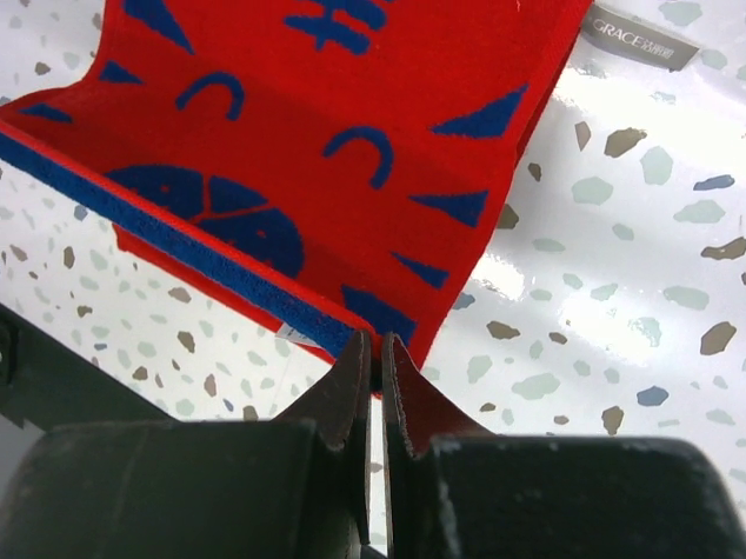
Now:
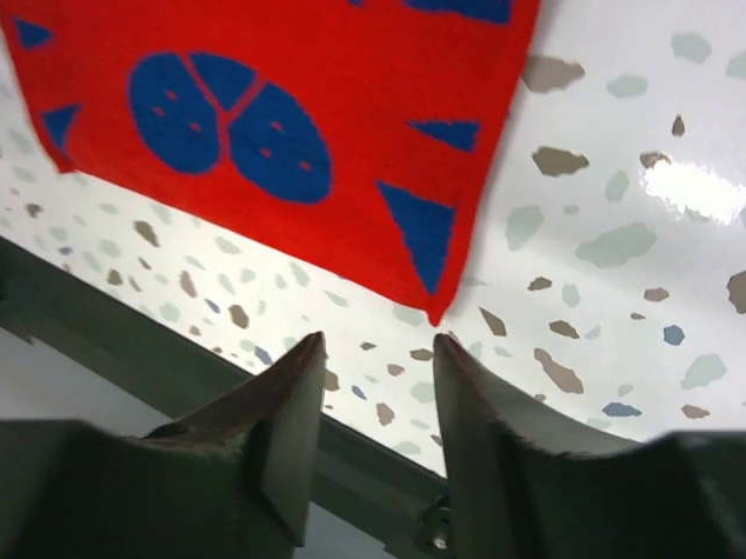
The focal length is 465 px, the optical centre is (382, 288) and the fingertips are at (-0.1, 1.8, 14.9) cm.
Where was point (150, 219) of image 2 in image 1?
[194, 331]
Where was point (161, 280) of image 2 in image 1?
[186, 380]
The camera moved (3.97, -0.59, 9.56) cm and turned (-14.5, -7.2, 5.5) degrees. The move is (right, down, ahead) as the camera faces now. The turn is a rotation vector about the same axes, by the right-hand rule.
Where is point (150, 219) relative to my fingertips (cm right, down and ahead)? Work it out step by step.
In image 1: (194, 331)
Lens distortion: small
Corrected for the turn = (194, 331) rotated by (14.5, 7.2, -5.5) degrees = (258, 228)
Disparity in x = 258 - 150 = 108 px
Pixels from centre = 258 - 382 = -124 px
Depth = (focal length · move right - pixels from centre · move ahead) / disparity = (465 · 3.97 - (-124) · 9.56) / 108 = (1846.05 - (-1185.44)) / 108 = 3031.49 / 108 = 28.1 cm
Right of the camera ≈ -14.2 cm
Down from the camera ≈ -4.2 cm
From the fingertips = (right, down, depth) - fingertips = (-14.2, -4.2, 28.1) - (-0.1, 1.8, 14.9) = (-14.1, -6.0, 13.2) cm
Is that point where the fingertips would close? no
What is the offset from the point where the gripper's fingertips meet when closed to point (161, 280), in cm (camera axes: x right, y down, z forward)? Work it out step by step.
In image 1: (186, 380)
Lens distortion: small
Corrected for the turn = (186, 380) rotated by (14.5, 7.2, -5.5) degrees = (259, 274)
Disparity in x = 259 - 161 = 98 px
Pixels from centre = 259 - 382 = -123 px
Depth = (focal length · move right - pixels from centre · move ahead) / disparity = (465 · 3.97 - (-123) · 9.56) / 98 = (1846.05 - (-1175.88)) / 98 = 3021.93 / 98 = 30.8 cm
Right of the camera = (x - centre x) · depth / focal length = (161 - 382) · 30.8 / 465 = -14.6 cm
Down from the camera = (y - centre y) · depth / focal length = (280 - 288) · 30.8 / 465 = -0.5 cm
From the fingertips = (right, down, depth) - fingertips = (-14.6, -0.5, 30.8) - (-0.1, 1.8, 14.9) = (-14.5, -2.3, 15.9) cm
Is that point where the fingertips would close? no
